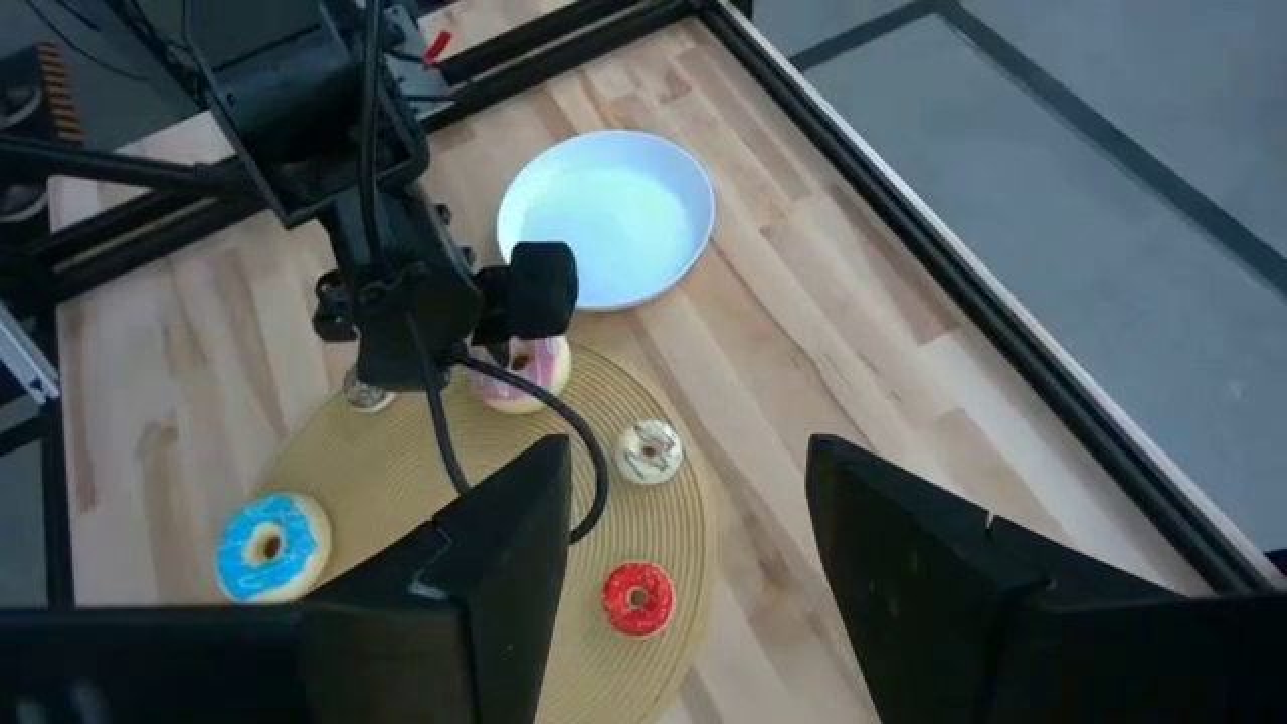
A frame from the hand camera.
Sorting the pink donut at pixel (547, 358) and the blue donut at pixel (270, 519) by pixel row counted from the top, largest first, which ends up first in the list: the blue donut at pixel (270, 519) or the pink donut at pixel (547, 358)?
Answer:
The blue donut.
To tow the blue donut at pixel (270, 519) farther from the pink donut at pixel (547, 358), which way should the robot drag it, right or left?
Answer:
Left.
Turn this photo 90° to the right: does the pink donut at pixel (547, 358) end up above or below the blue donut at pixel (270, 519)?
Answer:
Below.
